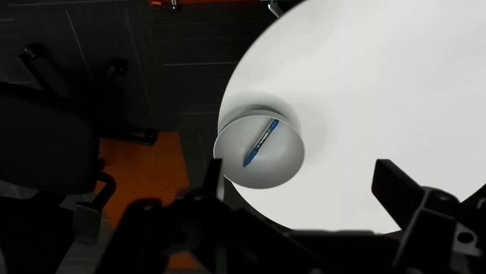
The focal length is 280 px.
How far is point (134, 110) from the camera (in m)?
1.369
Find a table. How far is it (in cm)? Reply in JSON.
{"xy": [371, 95], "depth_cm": 51.5}
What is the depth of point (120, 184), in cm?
166.8
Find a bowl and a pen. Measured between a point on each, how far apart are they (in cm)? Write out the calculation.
Bowl: at (268, 182), depth ≈ 56.7 cm
Pen: at (260, 143), depth ≈ 56.2 cm
Difference in the image plane ≈ 8.1 cm
Depth difference = 56.7 - 56.2 = 0.5 cm
Total distance = √(difference in the image plane² + depth difference²) = √(8.1² + 0.5²) = 8.1 cm
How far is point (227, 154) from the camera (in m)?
0.565
